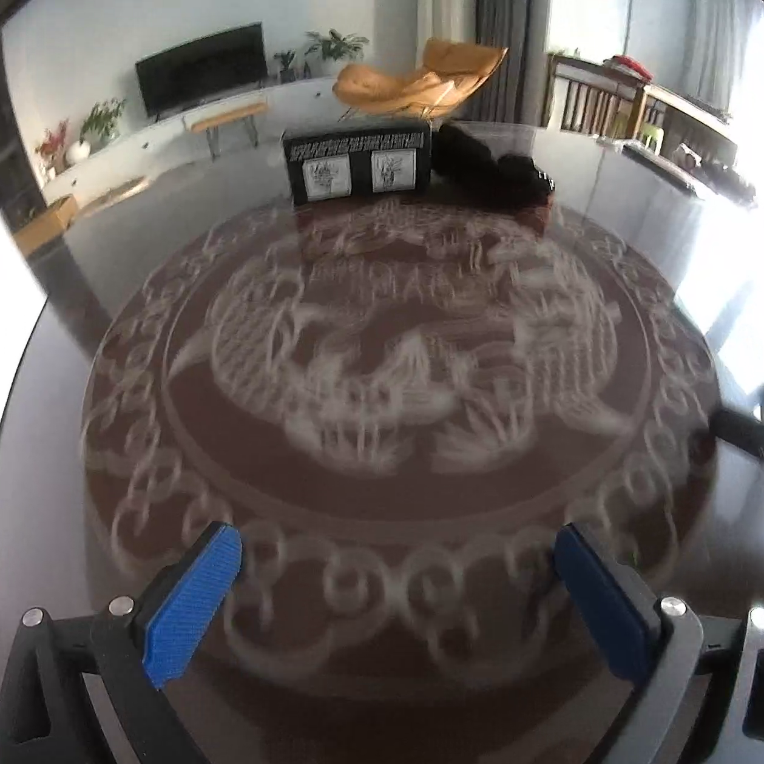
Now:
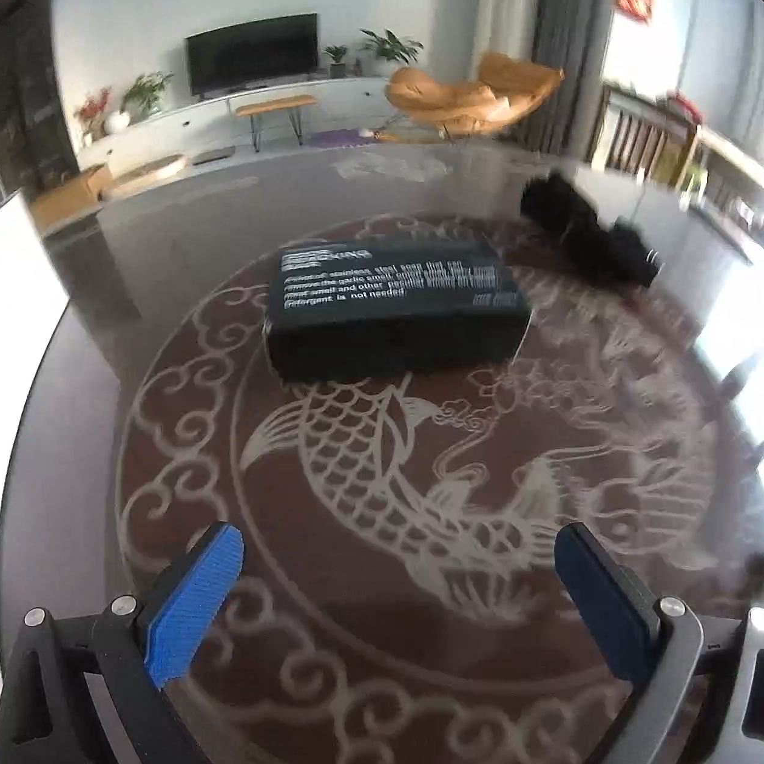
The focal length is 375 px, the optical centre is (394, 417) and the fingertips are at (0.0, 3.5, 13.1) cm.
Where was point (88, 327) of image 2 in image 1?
[60, 317]
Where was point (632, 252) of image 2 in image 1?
[522, 177]
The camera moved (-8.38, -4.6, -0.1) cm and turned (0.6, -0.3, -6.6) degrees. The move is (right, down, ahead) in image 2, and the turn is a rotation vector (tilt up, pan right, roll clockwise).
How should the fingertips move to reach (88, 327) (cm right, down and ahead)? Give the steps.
Match in image 1: (60, 317)
Lens distortion: too large to triangulate
Depth by eye ≈ 18.2 cm
Right of the camera ≈ -20.4 cm
Down from the camera ≈ -6.0 cm
Offset = (right, down, depth) - fingertips = (-20.4, -6.0, 18.2) - (0.0, 3.5, 13.1) = (-20.4, -9.5, 5.1) cm
Between the fingers? no
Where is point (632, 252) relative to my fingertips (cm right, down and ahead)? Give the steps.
Match in image 1: (522, 177)
Lens distortion: too large to triangulate
Depth by eye ≈ 20.7 cm
Right of the camera ≈ 16.9 cm
Down from the camera ≈ -11.8 cm
Offset = (right, down, depth) - fingertips = (16.9, -11.8, 20.7) - (0.0, 3.5, 13.1) = (16.9, -15.3, 7.6) cm
Between the fingers? no
